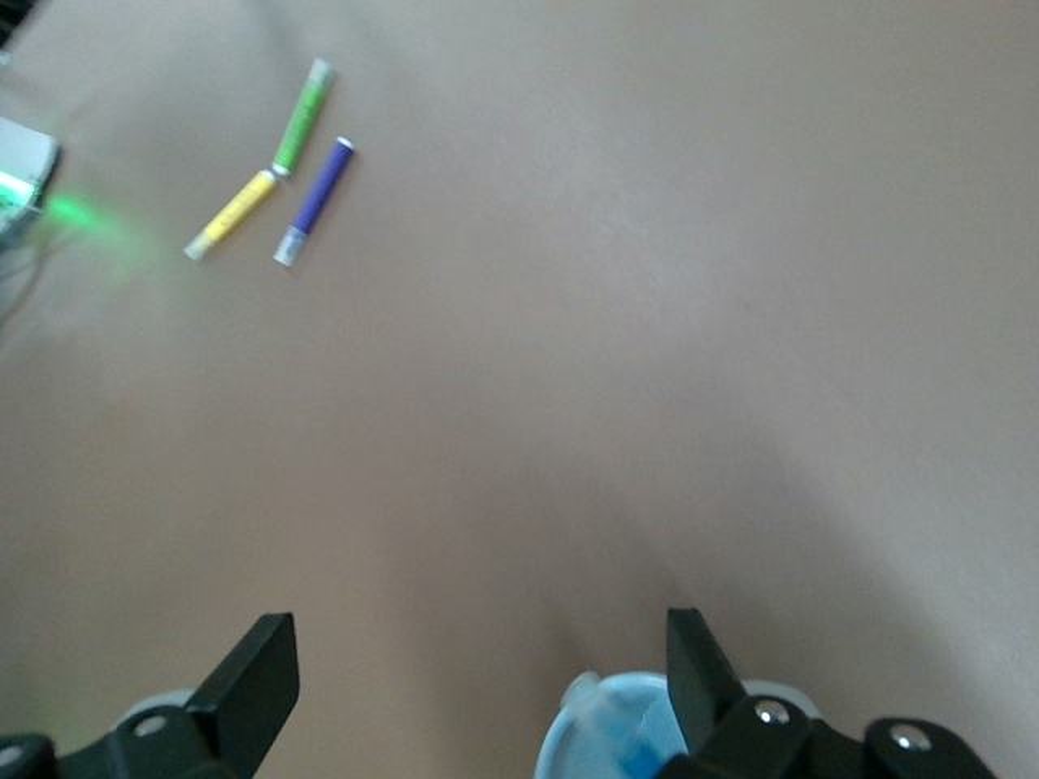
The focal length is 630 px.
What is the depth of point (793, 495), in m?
0.311
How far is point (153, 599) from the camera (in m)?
0.532
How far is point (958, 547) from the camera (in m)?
0.271
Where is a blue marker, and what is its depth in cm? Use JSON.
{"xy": [341, 153], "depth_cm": 58.5}
